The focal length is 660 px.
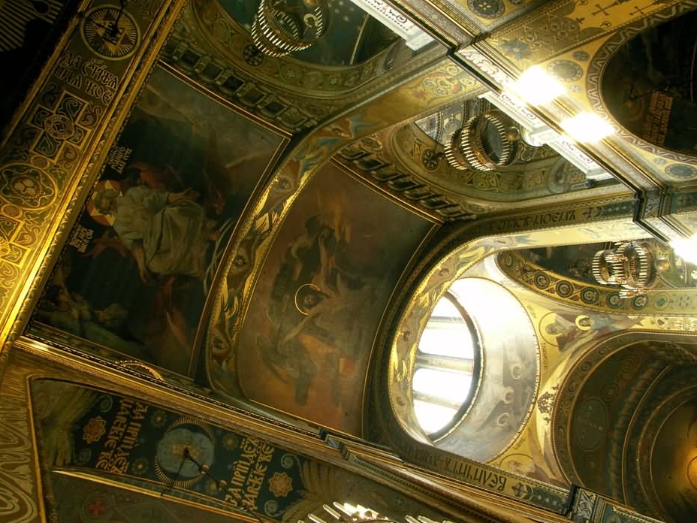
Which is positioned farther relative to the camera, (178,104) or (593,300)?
(593,300)

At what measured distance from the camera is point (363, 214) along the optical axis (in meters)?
9.73

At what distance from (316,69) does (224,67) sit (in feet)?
3.61

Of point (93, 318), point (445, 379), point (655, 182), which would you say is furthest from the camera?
point (445, 379)

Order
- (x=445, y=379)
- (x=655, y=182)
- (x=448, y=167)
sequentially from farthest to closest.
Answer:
(x=445, y=379), (x=448, y=167), (x=655, y=182)

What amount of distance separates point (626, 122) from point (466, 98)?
158 cm

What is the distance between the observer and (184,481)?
13.5ft

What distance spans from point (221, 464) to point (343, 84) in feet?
16.5

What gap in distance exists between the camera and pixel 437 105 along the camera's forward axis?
7.08 metres

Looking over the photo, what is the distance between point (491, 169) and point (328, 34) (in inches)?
102

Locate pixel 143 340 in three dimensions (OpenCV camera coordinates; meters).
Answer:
(-2.58, 1.00, 8.28)

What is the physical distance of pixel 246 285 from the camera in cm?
901

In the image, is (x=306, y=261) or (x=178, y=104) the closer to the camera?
(x=178, y=104)

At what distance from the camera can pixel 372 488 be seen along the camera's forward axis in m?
4.64

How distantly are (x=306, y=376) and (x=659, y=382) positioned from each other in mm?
5945

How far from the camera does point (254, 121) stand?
8.43 metres

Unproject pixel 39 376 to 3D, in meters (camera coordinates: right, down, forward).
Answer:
(-1.96, 0.73, 4.15)

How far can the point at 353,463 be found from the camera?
5.65 m

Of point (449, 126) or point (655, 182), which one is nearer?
point (655, 182)

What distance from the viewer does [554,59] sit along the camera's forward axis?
5.42 meters

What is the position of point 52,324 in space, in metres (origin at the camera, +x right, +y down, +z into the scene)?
(-3.39, 0.72, 7.52)

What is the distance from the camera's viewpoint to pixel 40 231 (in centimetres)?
483

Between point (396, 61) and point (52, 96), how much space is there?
3752mm
